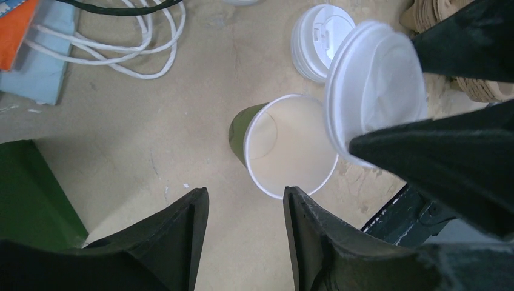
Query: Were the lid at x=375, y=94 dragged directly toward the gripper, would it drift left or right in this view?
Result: Left.
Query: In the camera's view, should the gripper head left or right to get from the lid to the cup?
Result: Left.
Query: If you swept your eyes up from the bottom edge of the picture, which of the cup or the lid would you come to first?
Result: The cup.
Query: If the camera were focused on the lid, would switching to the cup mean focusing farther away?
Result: Yes.
